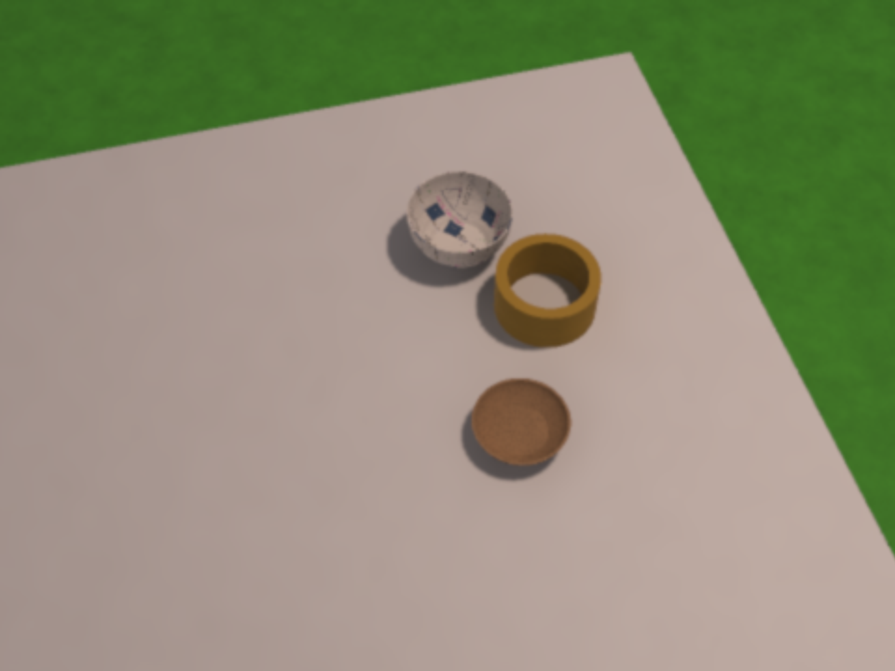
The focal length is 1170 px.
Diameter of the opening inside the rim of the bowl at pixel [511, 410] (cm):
8.2 cm
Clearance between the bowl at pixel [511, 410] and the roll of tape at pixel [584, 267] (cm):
5.0 cm
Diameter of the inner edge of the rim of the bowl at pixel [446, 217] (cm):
9.8 cm
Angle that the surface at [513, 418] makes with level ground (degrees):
1 degree
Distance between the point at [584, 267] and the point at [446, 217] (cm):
15.8 cm
